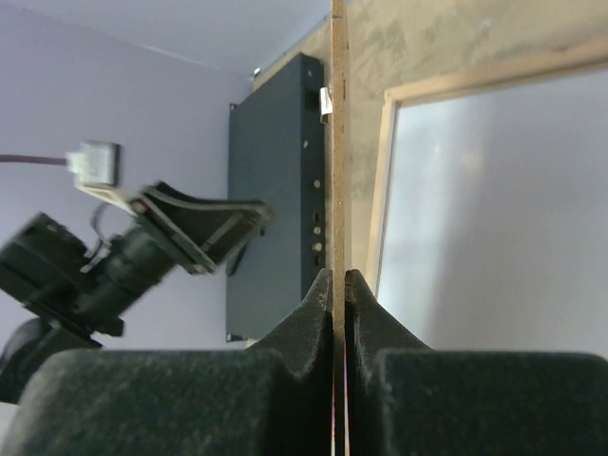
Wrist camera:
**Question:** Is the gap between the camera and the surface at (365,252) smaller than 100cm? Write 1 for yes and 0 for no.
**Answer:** 1

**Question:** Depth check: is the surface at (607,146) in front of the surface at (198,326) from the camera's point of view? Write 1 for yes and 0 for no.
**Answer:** 1

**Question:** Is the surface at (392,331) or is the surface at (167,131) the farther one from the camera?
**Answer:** That would be the surface at (167,131).

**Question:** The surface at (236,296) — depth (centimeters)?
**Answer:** The depth is 78cm.

